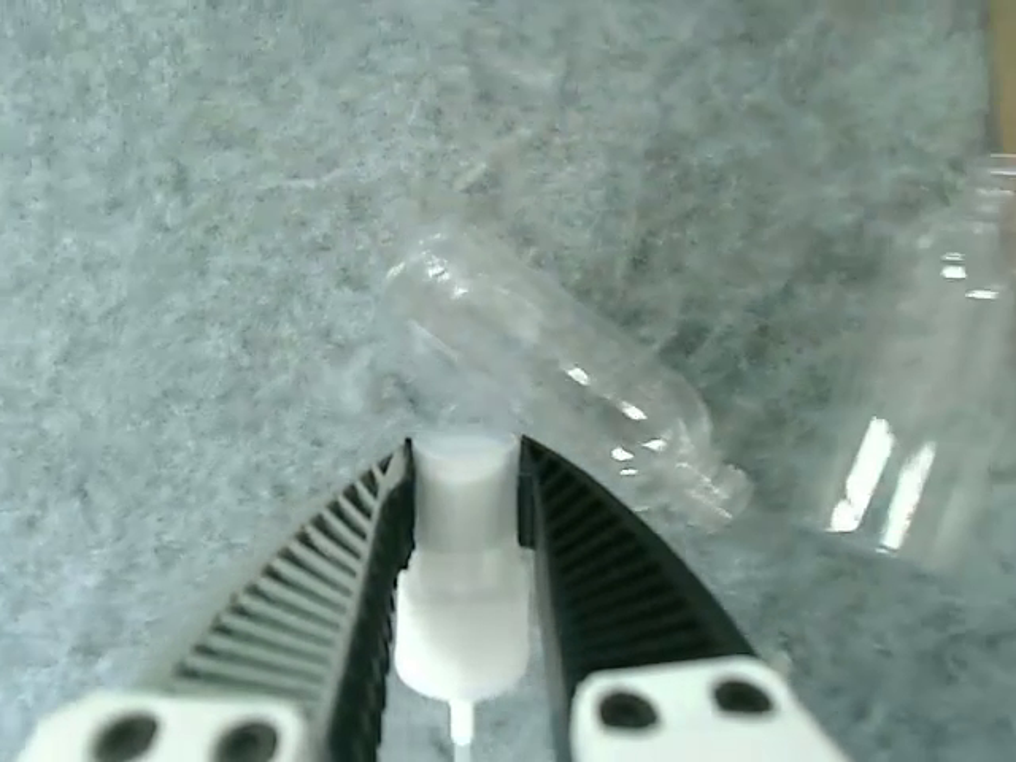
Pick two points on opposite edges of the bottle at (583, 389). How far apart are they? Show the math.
Actual span ≈ 12.6 cm
Endpoints: (401, 256), (743, 507)
Span in the image = √((743 - 401)² + (507 - 256)²) = 424 px
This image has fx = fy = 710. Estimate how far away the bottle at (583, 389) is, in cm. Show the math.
Depth = focal length · actual span / span in the image = 710 · 12.6 / 424 = 21.1 cm
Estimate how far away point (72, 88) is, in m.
0.24
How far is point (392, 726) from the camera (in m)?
0.22
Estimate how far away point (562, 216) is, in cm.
21.5
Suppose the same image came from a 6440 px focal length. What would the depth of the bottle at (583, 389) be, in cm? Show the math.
Depth = focal length · actual span / span in the image = 6440 · 12.6 / 424 = 191.4 cm
